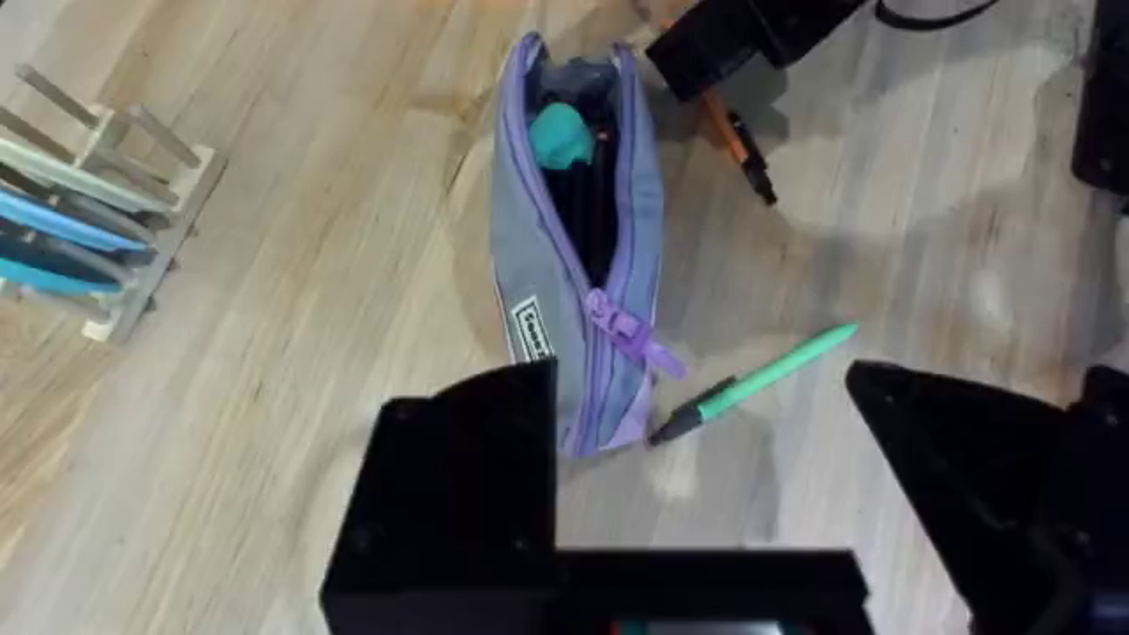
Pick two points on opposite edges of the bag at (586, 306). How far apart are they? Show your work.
True size ≈ 21.9 cm
Endpoints: (559, 66), (603, 448)
Size in the image = √((603 - 559)² + (448 - 66)²) = 385 px
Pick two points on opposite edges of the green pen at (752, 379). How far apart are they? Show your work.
True size ≈ 14.1 cm
Endpoints: (649, 440), (848, 323)
Size in the image = √((848 - 649)² + (440 - 323)²) = 231 px
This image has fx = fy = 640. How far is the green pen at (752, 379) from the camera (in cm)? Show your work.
Distance from the camera = focal length · true size / size in the image = 640 · 14.1 / 231 = 39.1 cm
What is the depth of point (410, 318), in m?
0.379
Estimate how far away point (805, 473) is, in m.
0.371
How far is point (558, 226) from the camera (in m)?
0.301
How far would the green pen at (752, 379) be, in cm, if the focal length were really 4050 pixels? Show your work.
Distance from the camera = focal length · true size / size in the image = 4050 · 14.1 / 231 = 247.2 cm
